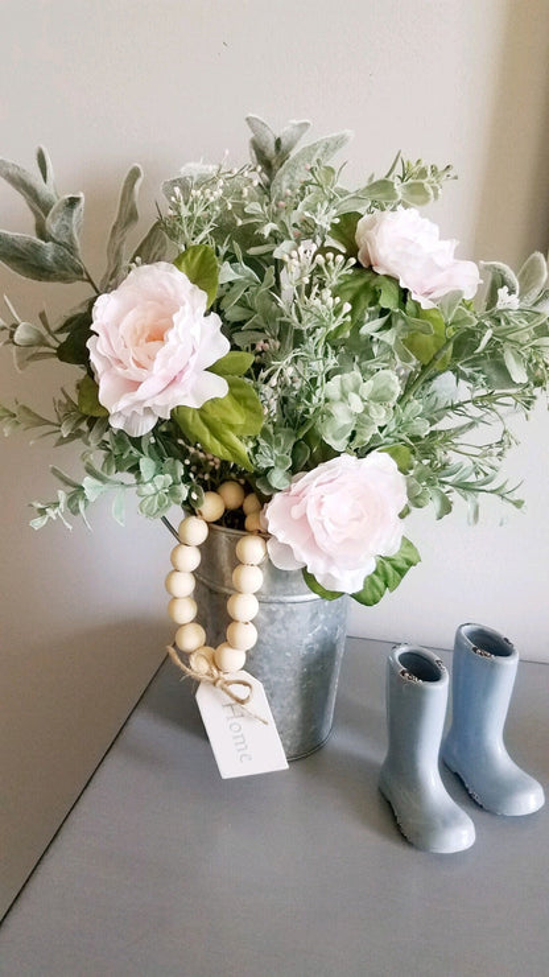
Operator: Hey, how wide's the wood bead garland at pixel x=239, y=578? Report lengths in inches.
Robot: 2.1 in
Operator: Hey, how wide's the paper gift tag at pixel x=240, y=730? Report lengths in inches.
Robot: 1.6 in
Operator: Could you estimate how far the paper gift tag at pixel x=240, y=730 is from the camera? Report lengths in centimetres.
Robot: 60.5 cm
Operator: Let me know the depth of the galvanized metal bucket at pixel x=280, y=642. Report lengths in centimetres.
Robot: 60.6 cm
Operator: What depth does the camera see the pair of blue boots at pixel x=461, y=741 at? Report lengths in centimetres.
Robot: 63.1 cm
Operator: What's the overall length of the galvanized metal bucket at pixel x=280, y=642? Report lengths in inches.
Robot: 5.5 in
